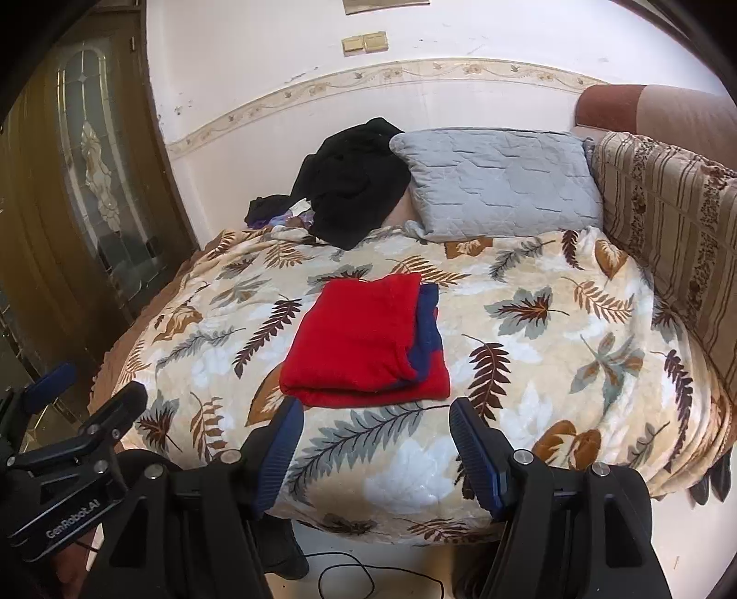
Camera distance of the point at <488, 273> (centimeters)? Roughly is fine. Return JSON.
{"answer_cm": 55}

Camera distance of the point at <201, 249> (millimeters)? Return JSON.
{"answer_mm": 1265}

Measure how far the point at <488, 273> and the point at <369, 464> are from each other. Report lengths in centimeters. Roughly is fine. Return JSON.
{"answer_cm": 44}

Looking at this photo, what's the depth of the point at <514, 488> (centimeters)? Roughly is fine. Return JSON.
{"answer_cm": 7}

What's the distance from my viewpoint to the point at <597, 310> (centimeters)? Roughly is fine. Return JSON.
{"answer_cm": 40}

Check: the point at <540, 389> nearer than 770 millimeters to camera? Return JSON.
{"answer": true}

